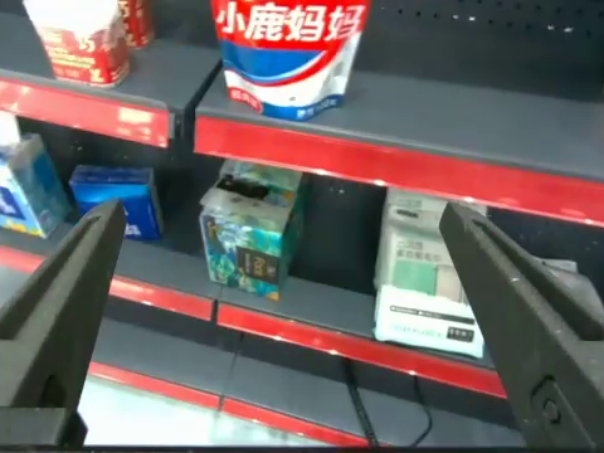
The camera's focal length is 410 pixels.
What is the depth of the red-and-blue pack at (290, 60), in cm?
40.7
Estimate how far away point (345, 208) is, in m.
0.86
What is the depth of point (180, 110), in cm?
42.8
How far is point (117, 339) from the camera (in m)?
1.00
